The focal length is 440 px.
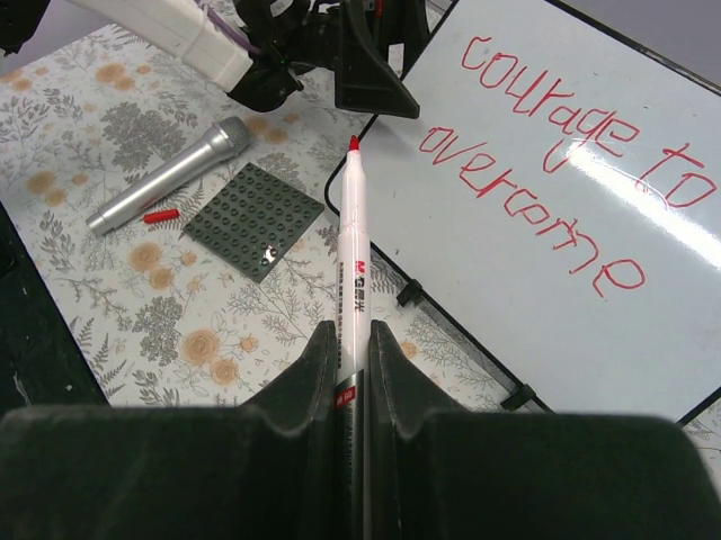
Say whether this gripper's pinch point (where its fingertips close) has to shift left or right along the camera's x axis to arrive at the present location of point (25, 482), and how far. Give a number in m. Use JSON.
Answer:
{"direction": "left", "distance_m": 0.021}

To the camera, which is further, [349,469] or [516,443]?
[349,469]

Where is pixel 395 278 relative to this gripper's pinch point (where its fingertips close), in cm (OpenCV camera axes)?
(4.2, -1.5, 36.5)

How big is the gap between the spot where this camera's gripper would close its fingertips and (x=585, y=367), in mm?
329

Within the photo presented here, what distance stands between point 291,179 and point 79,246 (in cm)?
28.2

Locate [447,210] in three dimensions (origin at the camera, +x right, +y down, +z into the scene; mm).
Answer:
(91, -67, 463)

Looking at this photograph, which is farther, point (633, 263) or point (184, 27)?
point (184, 27)

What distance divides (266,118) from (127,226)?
0.242 m

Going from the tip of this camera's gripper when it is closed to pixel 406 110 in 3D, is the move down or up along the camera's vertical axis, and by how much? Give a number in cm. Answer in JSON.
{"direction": "up", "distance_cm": 17.9}

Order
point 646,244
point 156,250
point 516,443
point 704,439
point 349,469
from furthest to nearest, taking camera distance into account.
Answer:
point 156,250 > point 704,439 > point 646,244 > point 349,469 > point 516,443

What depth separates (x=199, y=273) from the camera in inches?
20.89

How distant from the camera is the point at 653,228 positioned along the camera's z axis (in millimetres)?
377

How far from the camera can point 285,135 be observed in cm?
62.0

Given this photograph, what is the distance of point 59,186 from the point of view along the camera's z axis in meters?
0.603

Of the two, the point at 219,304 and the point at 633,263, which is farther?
the point at 219,304

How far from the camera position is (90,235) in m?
0.564

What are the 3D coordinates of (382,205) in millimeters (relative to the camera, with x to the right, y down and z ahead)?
(24, -78, 499)

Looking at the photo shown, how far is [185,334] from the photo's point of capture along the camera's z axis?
19.58 inches

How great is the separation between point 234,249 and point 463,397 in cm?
31.1

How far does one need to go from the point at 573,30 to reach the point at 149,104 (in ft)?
1.901

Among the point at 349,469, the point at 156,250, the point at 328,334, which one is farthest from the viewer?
the point at 156,250

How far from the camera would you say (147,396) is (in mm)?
469

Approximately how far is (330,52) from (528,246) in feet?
0.904

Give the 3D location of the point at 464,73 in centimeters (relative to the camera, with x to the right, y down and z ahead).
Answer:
(10.8, -21.0, 45.8)

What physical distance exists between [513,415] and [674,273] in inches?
16.59

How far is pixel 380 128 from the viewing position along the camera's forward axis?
503 millimetres

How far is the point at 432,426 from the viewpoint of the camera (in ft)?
0.105
